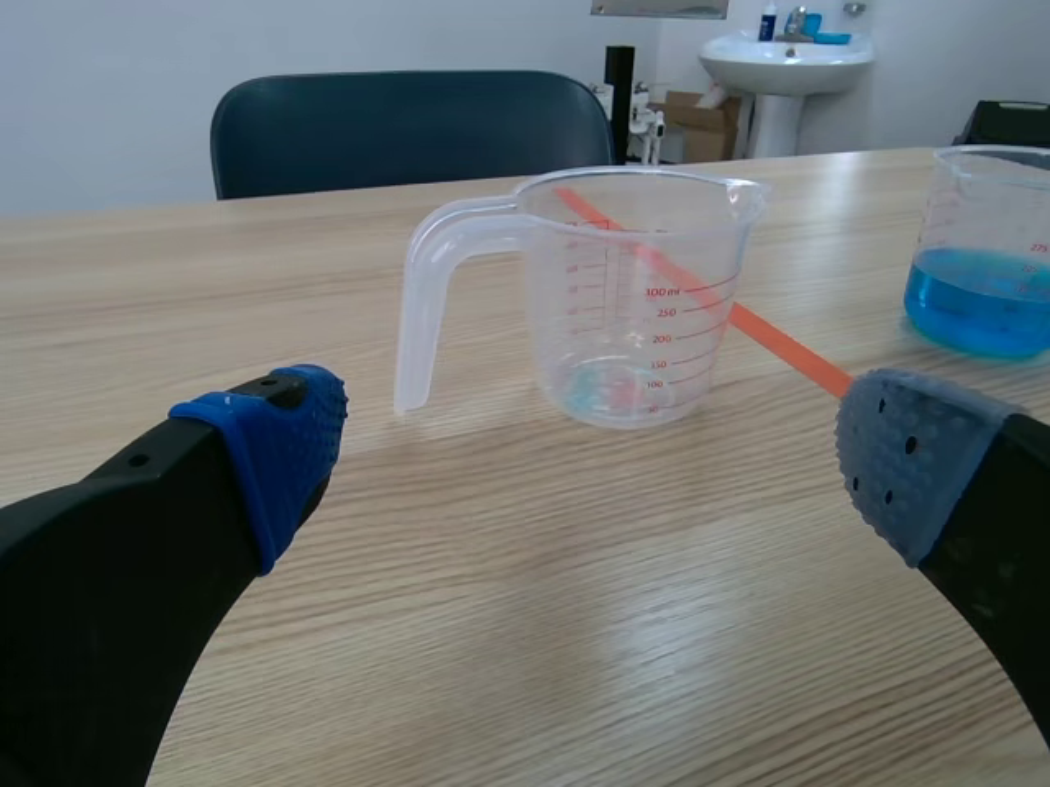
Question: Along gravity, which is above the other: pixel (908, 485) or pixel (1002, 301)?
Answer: pixel (908, 485)

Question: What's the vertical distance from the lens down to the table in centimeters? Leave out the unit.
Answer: 15.6

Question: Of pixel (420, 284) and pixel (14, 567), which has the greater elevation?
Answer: pixel (14, 567)

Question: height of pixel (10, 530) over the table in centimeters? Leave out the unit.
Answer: 11.4

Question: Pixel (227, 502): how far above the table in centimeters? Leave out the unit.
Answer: 9.6

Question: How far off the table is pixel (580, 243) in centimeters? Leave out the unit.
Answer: 8.2

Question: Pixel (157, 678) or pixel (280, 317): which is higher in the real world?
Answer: pixel (157, 678)

